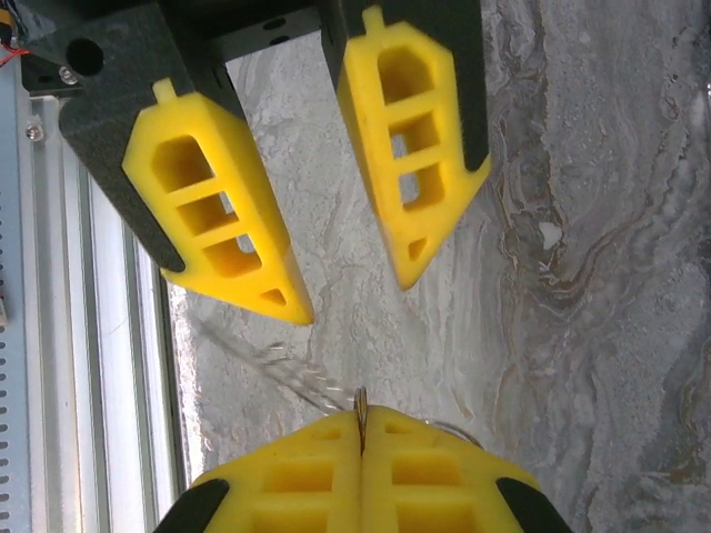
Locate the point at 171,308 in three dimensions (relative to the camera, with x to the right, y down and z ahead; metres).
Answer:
(-0.132, 0.029, 0.307)

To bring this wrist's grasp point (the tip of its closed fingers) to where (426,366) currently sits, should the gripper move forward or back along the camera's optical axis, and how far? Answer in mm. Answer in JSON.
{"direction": "forward", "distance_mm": 221}

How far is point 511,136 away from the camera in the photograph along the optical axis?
348mm

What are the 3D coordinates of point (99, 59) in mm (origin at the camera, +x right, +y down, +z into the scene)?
(-47, -38, 78)

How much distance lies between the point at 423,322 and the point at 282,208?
5.30 inches

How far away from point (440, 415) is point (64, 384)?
26.1 centimetres

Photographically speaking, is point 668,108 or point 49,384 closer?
point 49,384

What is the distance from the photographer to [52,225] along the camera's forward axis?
31.0 cm

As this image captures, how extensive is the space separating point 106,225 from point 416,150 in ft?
0.951

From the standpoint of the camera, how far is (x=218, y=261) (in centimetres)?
9.9

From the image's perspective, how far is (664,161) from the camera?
35.5cm

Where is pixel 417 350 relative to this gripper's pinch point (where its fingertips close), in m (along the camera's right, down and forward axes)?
(0.043, 0.025, 0.222)

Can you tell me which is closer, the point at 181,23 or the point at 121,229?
the point at 181,23

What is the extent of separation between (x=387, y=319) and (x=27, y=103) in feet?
1.030

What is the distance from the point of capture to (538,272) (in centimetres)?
33.2

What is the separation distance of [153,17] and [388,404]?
279 millimetres

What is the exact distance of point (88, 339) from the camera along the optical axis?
0.300m

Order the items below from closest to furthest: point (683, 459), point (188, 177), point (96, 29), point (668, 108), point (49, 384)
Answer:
point (96, 29)
point (188, 177)
point (49, 384)
point (683, 459)
point (668, 108)

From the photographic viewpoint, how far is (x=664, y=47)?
0.373 meters

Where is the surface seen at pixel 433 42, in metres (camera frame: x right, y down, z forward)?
(0.014, -0.042, 0.081)

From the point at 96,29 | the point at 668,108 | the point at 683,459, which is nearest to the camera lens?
the point at 96,29

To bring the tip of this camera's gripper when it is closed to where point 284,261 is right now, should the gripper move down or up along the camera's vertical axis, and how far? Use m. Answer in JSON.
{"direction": "up", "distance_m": 0.037}

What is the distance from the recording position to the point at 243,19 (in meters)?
0.104

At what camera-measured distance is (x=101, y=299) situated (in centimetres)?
30.5

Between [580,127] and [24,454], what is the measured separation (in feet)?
1.556

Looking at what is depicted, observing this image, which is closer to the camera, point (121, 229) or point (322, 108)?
point (121, 229)

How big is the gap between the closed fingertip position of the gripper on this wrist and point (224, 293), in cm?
4.4
